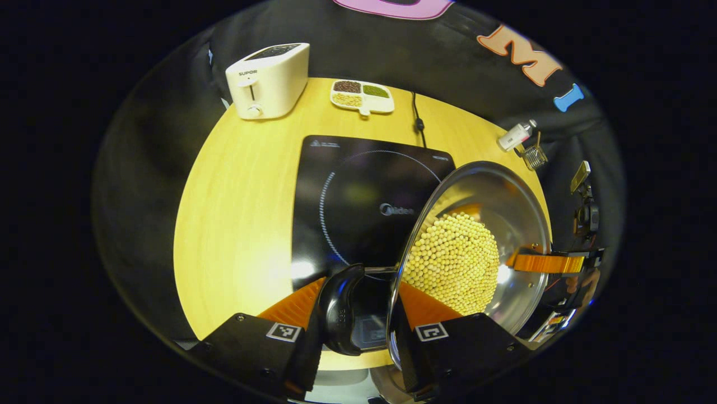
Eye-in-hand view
Of the surface at <336, 341> and the surface at <291, 120>, the shallower in depth is the surface at <336, 341>.
Measured from the camera, the surface at <303, 221> is 7.2in away.
The distance from the camera to the surface at <350, 159> is 8.5in.
The picture puts the surface at <337, 189> at a depth of 7.9in.
distance from the surface at <285, 315> to the surface at <350, 159> is roughly 7.8in
The surface at <285, 315> lies at roughly 3.2in from the camera.
